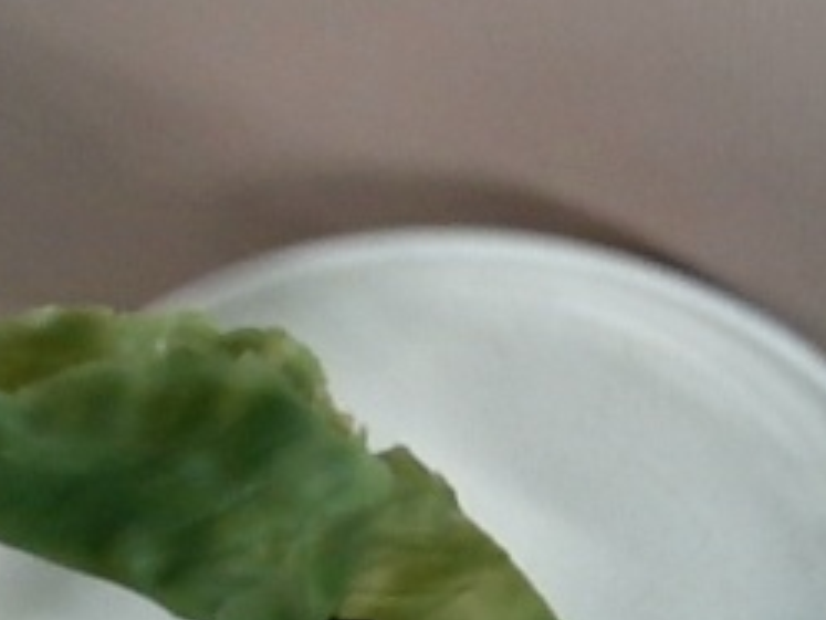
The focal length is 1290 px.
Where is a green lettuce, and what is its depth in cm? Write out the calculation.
Location: (167, 452)
Edge pixels: (162, 605), (308, 352)
Size in the image = sqrt((308 - 162)^2 + (605 - 352)^2) = 292 px
Real size ≈ 3.4 cm
Depth = focal length * real size / size in the image = 1290 * 3.4 / 292 = 15.0 cm
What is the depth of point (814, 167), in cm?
23.0
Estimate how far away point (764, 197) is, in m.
0.233
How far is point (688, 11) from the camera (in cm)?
22.4
